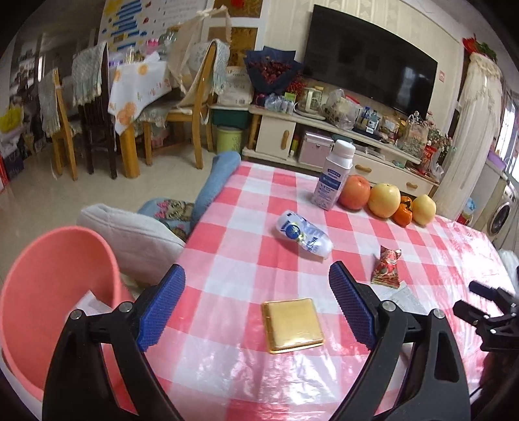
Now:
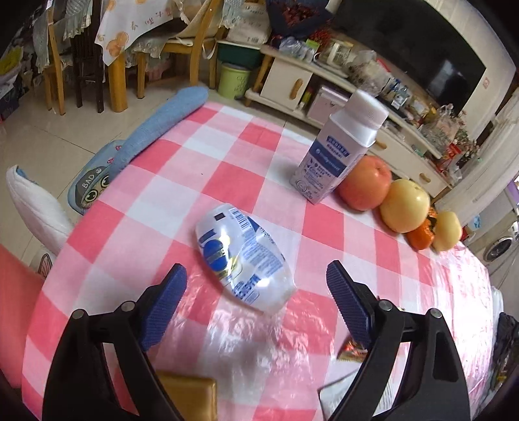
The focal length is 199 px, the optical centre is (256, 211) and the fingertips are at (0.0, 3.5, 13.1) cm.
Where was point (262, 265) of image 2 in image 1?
[315, 234]
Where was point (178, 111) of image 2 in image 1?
[230, 168]
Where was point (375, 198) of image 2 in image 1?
[362, 199]
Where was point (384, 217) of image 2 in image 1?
[372, 210]
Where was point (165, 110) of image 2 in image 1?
[222, 167]
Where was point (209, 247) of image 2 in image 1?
[288, 229]
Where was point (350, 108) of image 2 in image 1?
[335, 151]
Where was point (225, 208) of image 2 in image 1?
[289, 211]
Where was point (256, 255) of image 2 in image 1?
[310, 231]
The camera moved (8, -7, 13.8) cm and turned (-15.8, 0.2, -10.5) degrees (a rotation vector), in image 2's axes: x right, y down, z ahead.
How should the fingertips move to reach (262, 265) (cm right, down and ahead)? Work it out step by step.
Match in image 1: (315, 234)
Lens distortion: small
Without the rotation = (315, 234) rotated by (15.8, -0.2, 10.5) degrees = (314, 189)
Disparity in y = 189 - 265 = -76 px
Pixels from centre = 189 - 211 = -22 px
Depth = (focal length * move down - pixels from centre * move ahead) / disparity = (199 * (-7) - (-22) * 13.8) / (-76) = (-1393 - (-303.6)) / (-76) = -1089.4 / (-76) = 14.3 cm
Right of the camera = (x - centre x) * depth / focal length = (262 - 256) * 14.3 / 199 = 0.4 cm
Down from the camera = (y - centre y) * depth / focal length = (265 - 211) * 14.3 / 199 = 3.9 cm
From the fingertips = (right, down, depth) - fingertips = (0.4, 3.9, 14.3) - (0.0, 3.5, 13.1) = (0.4, 0.4, 1.2) cm
Between the fingers? maybe
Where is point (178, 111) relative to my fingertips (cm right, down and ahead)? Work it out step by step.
Match in image 1: (230, 168)
Lens distortion: too large to triangulate
Estimated depth ~ 24.2 cm
Right of the camera ~ -11.1 cm
Down from the camera ~ -14.3 cm
From the fingertips = (right, down, depth) - fingertips = (-11.1, -14.3, 24.2) - (0.0, 3.5, 13.1) = (-11.1, -17.8, 11.1) cm
Between the fingers? no
